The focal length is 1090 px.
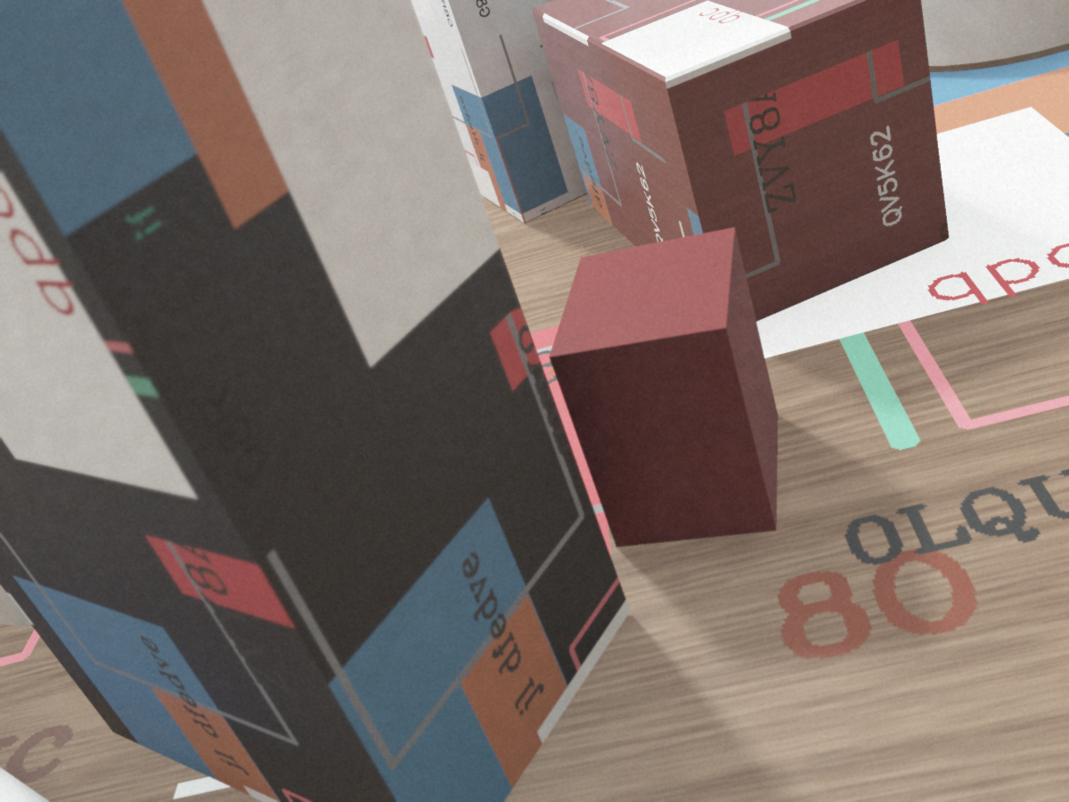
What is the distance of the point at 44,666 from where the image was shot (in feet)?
0.876

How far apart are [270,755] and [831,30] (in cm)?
20.6

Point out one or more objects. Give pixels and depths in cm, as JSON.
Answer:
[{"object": "block", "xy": [671, 390], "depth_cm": 21.2}]

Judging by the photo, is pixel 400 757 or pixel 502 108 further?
pixel 502 108

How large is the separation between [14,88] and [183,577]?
0.075 metres

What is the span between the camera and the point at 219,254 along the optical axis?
0.440 ft

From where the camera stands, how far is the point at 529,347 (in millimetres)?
186

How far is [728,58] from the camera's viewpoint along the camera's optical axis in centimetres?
26.1

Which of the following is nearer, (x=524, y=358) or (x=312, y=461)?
(x=312, y=461)

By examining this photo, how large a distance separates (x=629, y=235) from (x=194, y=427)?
24.5 centimetres

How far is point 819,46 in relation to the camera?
0.266m

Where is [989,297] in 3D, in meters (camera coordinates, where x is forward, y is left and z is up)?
(0.274, -0.114, 0.026)

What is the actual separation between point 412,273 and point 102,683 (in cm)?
11.7

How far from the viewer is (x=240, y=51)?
13.4cm

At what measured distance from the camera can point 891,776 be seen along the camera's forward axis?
173mm

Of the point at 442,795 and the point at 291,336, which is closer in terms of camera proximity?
the point at 291,336

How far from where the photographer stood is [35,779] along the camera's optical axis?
23.4 cm

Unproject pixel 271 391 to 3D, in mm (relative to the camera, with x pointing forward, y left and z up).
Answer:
(142, 34, 1)
